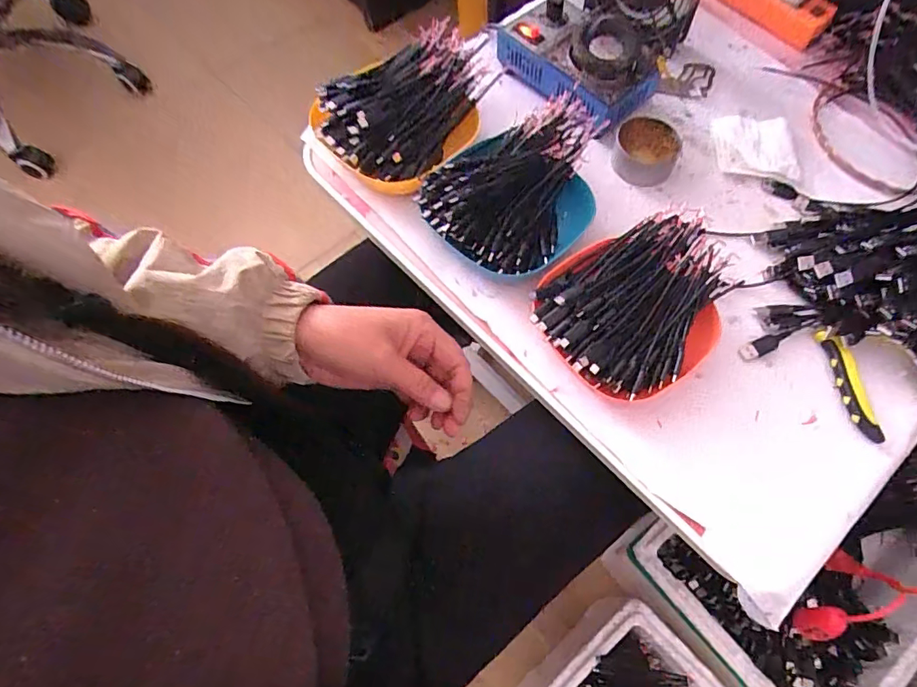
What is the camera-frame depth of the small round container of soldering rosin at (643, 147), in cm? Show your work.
Edge pixels: (647, 116), (647, 187)
True size across the view ≈ 7.3 cm
Size in the image = 187 - 116 = 71 px
Focal length ≈ 500 px
Distance from the camera = focal length * true size / size in the image = 500 * 7.3 / 71 = 51.4 cm
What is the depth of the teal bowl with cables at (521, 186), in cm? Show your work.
Edge pixels: (436, 232), (601, 129)
True size across the view ≈ 17.7 cm
Size in the image = sqrt((601 - 436)^2 + (232 - 129)^2) = 195 px
Distance from the camera = focal length * true size / size in the image = 500 * 17.7 / 195 = 45.4 cm
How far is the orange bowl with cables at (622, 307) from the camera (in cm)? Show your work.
Edge pixels: (559, 355), (723, 262)
True size across the view ≈ 16.0 cm
Size in the image = sqrt((723 - 559)^2 + (355 - 262)^2) = 189 px
Distance from the camera = focal length * true size / size in the image = 500 * 16.0 / 189 = 42.3 cm
